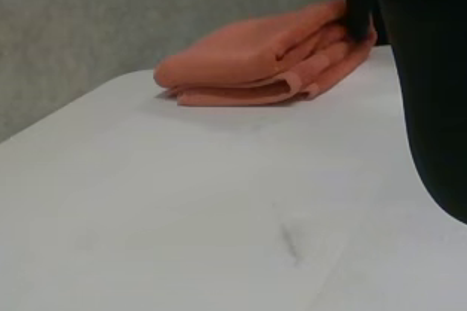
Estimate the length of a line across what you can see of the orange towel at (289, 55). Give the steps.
Physical size ≈ 25.9 cm
Opposite edges: (163, 86), (374, 36)
Size in the image = √((374 - 163)² + (86 - 36)²) = 217 px
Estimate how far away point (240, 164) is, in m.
0.513
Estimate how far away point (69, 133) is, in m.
0.750
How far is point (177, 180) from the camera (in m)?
0.519
